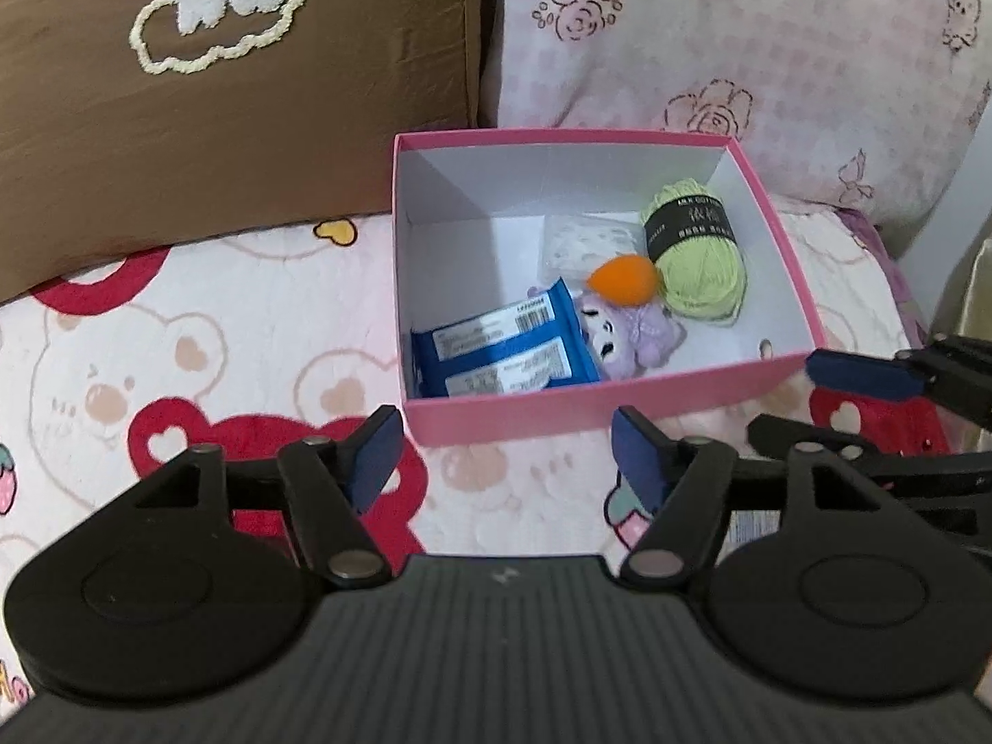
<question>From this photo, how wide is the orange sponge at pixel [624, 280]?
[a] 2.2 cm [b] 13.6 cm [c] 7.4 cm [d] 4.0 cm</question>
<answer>d</answer>
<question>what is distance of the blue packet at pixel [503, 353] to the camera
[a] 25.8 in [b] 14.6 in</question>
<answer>b</answer>
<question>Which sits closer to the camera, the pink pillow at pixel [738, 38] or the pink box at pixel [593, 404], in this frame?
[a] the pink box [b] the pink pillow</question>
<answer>a</answer>
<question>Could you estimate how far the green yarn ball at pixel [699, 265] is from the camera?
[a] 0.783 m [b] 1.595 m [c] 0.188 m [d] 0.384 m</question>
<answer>d</answer>
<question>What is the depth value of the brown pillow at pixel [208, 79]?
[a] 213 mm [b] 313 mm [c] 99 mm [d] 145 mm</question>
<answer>b</answer>
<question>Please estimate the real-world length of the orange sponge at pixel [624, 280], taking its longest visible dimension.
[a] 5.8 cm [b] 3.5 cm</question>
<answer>a</answer>
